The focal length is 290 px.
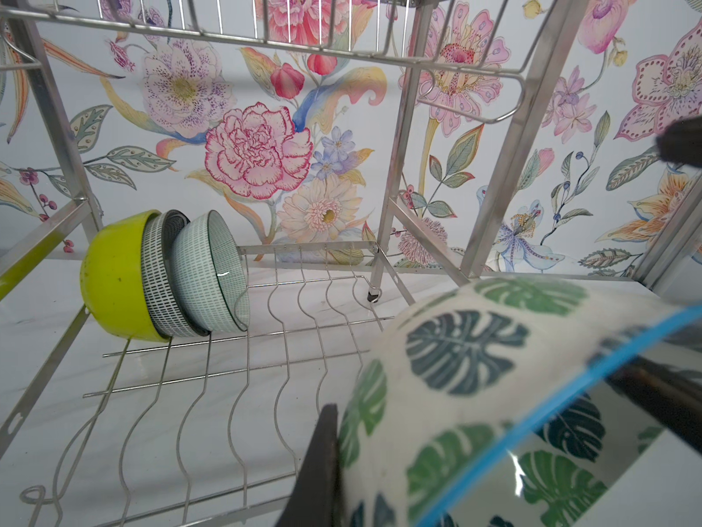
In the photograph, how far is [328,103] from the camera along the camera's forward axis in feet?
1.375

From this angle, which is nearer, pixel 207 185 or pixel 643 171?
pixel 207 185

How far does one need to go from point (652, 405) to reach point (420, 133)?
45.0 centimetres

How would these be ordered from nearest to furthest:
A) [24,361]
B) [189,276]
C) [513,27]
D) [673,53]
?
[189,276] < [24,361] < [513,27] < [673,53]

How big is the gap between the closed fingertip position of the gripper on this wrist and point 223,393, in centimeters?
24.6

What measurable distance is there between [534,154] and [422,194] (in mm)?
192

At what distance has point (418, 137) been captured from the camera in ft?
1.502

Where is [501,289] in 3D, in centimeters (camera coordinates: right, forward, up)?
(3.6, 7.1, -0.6)

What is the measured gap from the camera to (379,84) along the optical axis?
0.413 meters

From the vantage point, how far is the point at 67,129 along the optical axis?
240mm

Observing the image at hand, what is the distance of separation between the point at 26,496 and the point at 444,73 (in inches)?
23.06

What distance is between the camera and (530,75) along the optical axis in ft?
0.544

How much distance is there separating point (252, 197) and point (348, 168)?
15.9cm

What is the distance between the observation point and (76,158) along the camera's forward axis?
9.89 inches

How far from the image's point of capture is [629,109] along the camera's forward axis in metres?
0.459

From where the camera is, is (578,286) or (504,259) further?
(504,259)

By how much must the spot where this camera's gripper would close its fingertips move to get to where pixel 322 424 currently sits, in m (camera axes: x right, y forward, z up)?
(-0.006, -0.012, 0.007)

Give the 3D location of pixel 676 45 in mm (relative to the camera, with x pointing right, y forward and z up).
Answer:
(462, 417, 289)

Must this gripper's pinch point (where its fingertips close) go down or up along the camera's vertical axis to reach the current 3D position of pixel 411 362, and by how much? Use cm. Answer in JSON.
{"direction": "up", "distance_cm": 2.8}

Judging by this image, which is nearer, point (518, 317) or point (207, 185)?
point (518, 317)

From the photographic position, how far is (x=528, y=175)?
0.508m

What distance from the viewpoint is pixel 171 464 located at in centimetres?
24.1

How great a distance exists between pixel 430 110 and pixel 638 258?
1.743 ft

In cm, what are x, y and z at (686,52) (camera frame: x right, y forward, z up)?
(48.0, 42.1, 28.2)

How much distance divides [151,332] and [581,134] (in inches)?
24.90

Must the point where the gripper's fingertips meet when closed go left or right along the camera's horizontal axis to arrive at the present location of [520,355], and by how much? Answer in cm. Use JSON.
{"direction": "right", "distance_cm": 3.2}

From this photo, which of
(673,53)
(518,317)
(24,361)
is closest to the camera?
(518,317)
